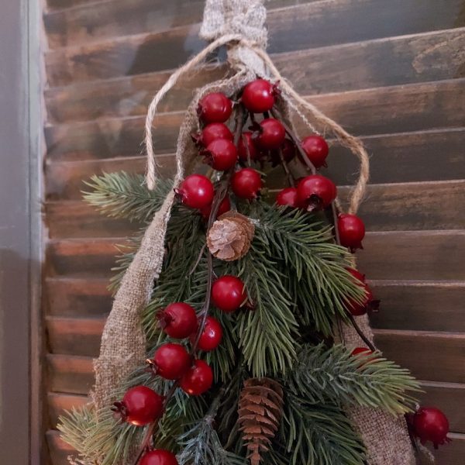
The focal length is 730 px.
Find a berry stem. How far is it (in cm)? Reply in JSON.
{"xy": [294, 139], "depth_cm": 55.9}
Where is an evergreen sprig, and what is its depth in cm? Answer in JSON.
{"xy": [352, 380], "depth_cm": 46.8}
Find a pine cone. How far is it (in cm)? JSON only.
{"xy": [230, 236], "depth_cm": 48.7}
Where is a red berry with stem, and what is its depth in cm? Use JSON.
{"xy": [139, 406], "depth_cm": 44.2}
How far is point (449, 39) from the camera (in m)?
0.601
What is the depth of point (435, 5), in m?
0.607
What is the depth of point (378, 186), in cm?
61.6
